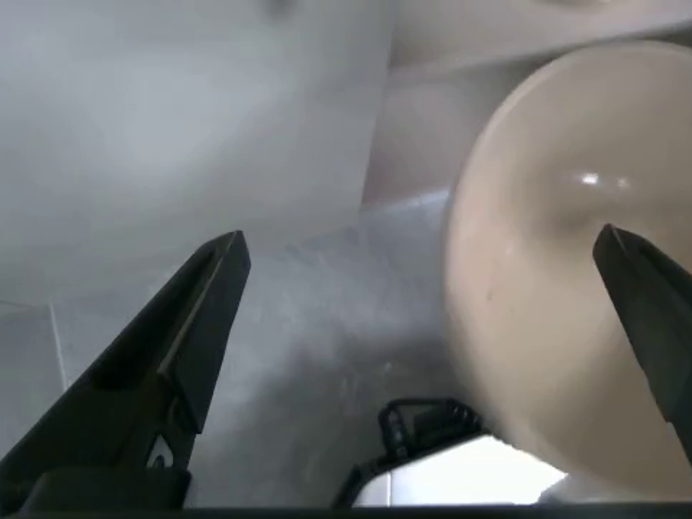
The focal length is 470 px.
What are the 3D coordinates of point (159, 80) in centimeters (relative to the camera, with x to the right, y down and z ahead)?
(-9.4, -9.1, 24.8)

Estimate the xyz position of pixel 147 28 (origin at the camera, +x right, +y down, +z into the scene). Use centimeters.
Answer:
(-8.5, -10.0, 21.2)

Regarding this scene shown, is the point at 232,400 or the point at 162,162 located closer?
the point at 162,162

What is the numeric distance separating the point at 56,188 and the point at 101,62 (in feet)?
0.447

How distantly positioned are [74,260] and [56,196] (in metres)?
0.159

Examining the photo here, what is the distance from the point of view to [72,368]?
0.668 metres

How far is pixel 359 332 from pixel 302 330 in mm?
85

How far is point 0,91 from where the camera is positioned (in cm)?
22.6

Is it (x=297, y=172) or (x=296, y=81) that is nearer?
(x=296, y=81)

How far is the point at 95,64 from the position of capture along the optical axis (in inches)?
8.86

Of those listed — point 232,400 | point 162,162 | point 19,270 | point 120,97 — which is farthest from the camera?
point 232,400

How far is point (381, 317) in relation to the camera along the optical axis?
0.711 meters

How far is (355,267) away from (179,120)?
1.505 ft

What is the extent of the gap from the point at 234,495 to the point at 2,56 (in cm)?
60.6

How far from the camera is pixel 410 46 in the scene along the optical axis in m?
0.340

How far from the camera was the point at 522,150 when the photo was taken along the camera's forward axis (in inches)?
6.49

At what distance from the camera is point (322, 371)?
2.268 ft

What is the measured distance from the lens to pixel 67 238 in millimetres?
419

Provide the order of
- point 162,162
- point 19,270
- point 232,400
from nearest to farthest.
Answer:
point 162,162, point 19,270, point 232,400

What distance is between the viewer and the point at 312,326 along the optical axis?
0.702 metres

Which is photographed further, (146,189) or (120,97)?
(146,189)

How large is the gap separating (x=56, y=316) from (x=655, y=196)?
72.9cm

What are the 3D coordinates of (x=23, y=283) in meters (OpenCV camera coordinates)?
(-0.320, 0.024, 0.497)
